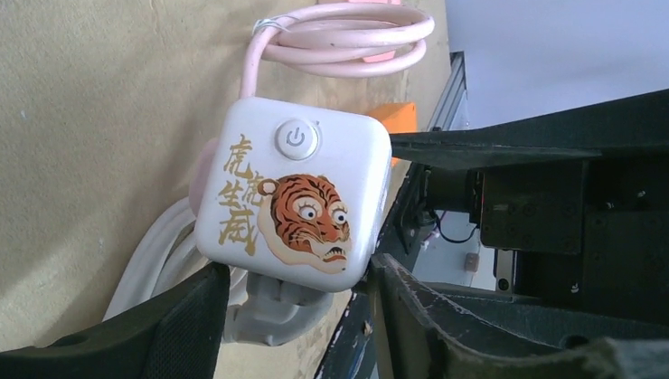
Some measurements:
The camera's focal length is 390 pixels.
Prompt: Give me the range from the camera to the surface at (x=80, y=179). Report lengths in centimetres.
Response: 15.6 cm or so.

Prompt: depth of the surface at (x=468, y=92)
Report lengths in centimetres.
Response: Its depth is about 75.2 cm.

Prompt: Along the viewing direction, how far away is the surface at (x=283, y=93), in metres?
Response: It's 0.268 m away.

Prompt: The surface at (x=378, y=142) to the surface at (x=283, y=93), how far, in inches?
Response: Looks like 6.4 in.

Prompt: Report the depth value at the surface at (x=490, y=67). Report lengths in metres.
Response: The depth is 0.701 m.

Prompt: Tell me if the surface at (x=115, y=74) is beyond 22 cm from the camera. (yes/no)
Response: no

